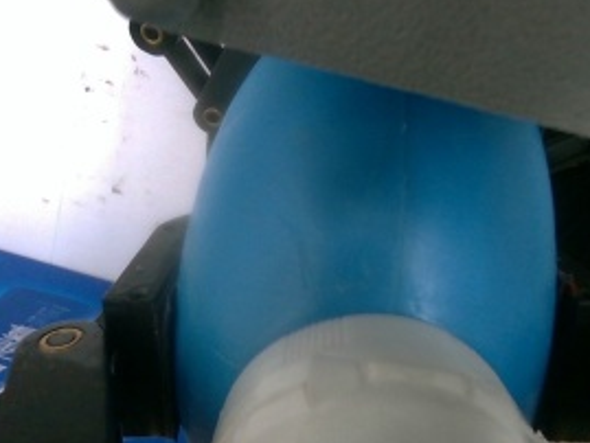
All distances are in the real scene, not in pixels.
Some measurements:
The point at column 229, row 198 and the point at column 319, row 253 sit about 1.7 cm from each other.
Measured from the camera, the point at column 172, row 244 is 9.1 cm away.
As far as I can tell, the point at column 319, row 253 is 6.5 cm from the camera.
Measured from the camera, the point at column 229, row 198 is 7.2 cm away.
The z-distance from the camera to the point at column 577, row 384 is 7.5 cm.
